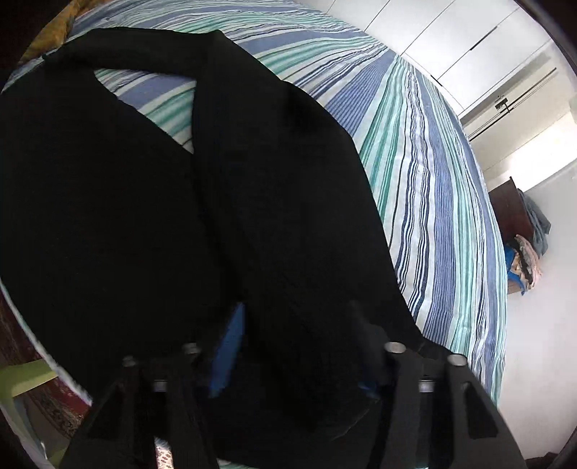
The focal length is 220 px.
Q: The spot at pixel [205, 364] vs the spot at pixel [280, 357]: is the first one farther from the camera? Reply YES or NO.
A: NO
Q: Estimate the camera's range to the black cloth near [144, 217].
A: 10.6 cm or so.
Q: How far into the scene is the spot at pixel [380, 69], counting from the camera?
A: The spot at pixel [380, 69] sits about 36.4 cm away.
Q: In the actual world, the spot at pixel [280, 357] is how far from the black cloth near [144, 217]?
A: It comes to 11.5 cm.
Q: what depth is the spot at pixel [201, 207] at
A: About 12.3 cm.
